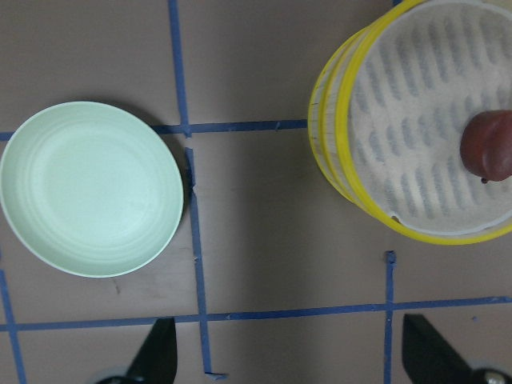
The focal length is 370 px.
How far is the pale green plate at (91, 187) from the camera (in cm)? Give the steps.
Actual size: about 19.8 cm
Opposite edges: (91, 102), (91, 276)
Size in pixels = 276 - 102 = 174 px
Depth = focal length * actual size / size in pixels = 370 * 19.8 / 174 = 42.1 cm
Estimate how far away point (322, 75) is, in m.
0.41
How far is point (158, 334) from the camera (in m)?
0.13
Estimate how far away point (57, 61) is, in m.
0.41
